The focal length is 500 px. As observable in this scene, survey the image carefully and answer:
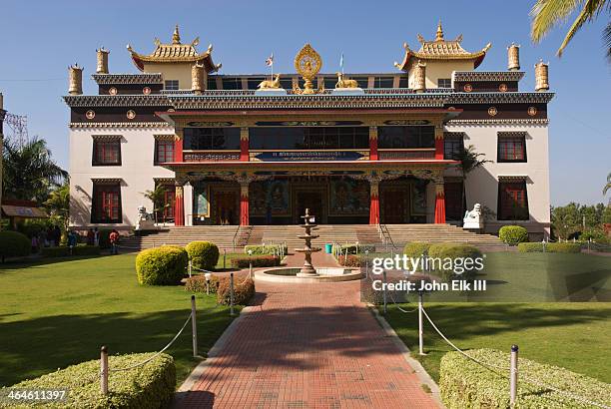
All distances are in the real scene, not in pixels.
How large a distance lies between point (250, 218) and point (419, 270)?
27.0m

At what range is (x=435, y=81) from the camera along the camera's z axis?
44500 millimetres

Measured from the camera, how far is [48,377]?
532 cm

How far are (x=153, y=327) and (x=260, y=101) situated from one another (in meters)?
27.2

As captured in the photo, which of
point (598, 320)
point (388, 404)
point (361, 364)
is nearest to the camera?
point (388, 404)

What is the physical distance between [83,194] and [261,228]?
53.6 ft

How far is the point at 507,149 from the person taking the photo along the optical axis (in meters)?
40.1

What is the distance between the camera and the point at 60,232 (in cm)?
3850

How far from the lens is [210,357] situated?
8.55 meters

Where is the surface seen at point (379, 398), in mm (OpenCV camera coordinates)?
(990, 2584, 6617)

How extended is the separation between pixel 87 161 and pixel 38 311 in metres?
30.9

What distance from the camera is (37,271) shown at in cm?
2091

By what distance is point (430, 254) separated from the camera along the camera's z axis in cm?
1419

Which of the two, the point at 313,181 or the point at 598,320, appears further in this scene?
the point at 313,181

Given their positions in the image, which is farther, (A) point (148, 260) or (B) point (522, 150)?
(B) point (522, 150)

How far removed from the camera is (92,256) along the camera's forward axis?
28.2m

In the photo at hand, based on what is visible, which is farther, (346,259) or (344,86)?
(344,86)

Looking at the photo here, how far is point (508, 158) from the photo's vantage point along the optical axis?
40094 millimetres

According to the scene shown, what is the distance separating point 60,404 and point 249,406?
2526mm

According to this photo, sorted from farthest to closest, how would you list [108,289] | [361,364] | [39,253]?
[39,253], [108,289], [361,364]

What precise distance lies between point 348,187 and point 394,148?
5.11 meters

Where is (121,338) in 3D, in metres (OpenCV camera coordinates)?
(-3.49, 2.54, 9.41)

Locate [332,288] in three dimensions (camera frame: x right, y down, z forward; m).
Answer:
(0.89, 2.75, 16.20)
